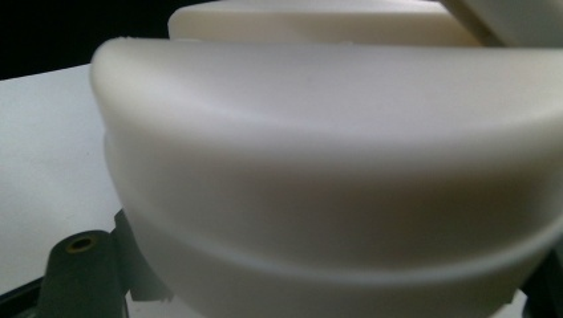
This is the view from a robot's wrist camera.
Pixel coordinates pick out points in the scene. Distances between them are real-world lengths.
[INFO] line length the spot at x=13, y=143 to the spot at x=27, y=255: 125 millimeters
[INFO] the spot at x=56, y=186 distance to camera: 186 millimeters
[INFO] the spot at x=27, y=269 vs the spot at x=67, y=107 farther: the spot at x=67, y=107
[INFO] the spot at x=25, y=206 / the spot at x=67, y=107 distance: 134 millimeters
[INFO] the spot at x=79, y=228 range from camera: 160 millimeters
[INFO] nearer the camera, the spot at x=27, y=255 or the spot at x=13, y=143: the spot at x=27, y=255
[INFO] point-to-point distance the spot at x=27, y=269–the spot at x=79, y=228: 27 millimeters
